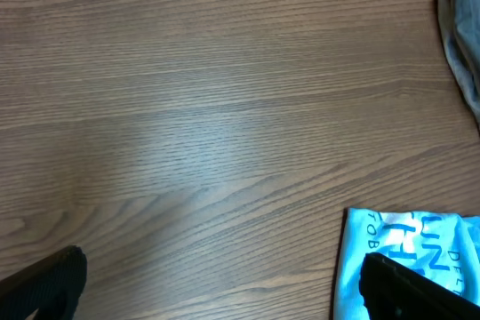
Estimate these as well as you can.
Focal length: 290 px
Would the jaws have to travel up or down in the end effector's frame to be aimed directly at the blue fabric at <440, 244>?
down
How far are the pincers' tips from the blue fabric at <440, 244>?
15.5 in
